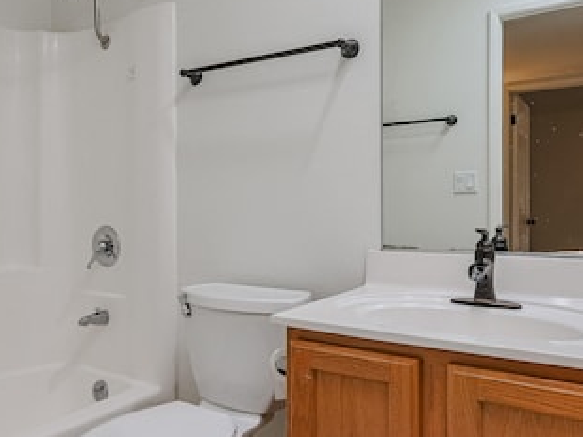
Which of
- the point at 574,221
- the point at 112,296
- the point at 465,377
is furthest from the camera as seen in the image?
the point at 112,296

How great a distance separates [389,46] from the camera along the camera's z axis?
1530mm

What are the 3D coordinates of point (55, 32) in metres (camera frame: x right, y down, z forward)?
(-1.07, -0.84, 2.21)

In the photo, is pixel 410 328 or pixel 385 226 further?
pixel 385 226

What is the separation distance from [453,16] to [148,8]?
1110mm

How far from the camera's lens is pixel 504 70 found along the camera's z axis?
1447mm

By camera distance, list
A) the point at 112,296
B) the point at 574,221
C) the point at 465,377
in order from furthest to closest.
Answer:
the point at 112,296 → the point at 574,221 → the point at 465,377

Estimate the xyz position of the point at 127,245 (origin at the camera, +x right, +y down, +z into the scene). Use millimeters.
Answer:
(-657, 106, 2003)

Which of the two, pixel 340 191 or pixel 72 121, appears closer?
pixel 340 191

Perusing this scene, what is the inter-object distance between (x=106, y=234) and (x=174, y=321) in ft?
1.51

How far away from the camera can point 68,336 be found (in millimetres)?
2133

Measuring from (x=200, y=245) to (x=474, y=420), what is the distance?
115 centimetres

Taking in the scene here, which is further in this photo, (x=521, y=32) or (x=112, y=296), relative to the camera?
(x=112, y=296)

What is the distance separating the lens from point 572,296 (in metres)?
1.35

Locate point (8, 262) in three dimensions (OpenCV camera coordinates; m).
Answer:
(-1.19, 0.19, 2.07)

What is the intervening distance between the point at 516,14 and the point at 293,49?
24.4 inches

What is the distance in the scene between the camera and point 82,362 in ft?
6.88

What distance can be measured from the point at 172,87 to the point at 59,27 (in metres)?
0.87

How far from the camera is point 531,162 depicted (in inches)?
56.1

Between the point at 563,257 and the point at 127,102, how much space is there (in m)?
1.55

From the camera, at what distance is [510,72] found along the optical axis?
144cm

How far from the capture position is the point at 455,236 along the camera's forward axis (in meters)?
1.49

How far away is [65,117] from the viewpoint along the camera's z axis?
216 centimetres
